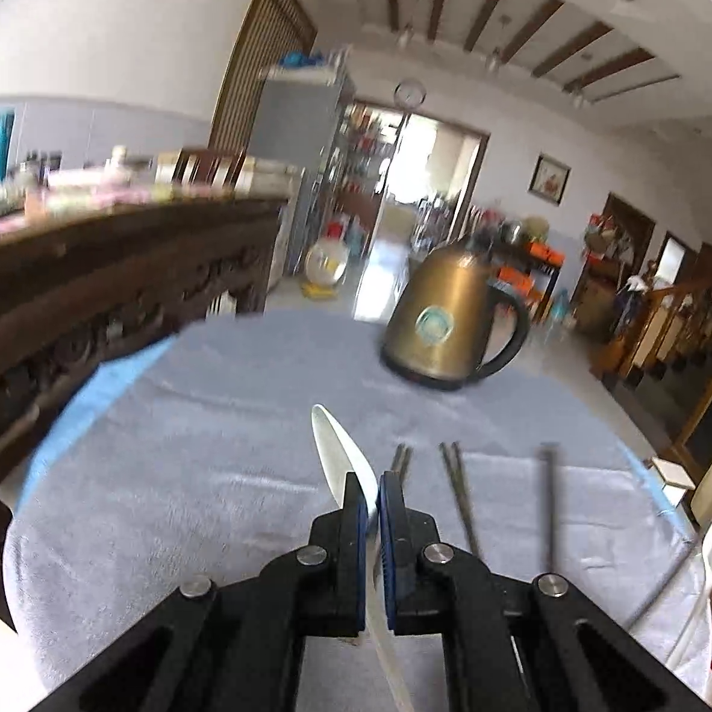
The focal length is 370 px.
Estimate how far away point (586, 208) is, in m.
3.815
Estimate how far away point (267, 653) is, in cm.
5.1
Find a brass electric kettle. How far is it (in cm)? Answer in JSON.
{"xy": [441, 323], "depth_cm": 52.8}
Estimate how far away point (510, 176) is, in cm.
381.0
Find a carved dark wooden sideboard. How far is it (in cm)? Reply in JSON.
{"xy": [160, 277], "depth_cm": 45.7}
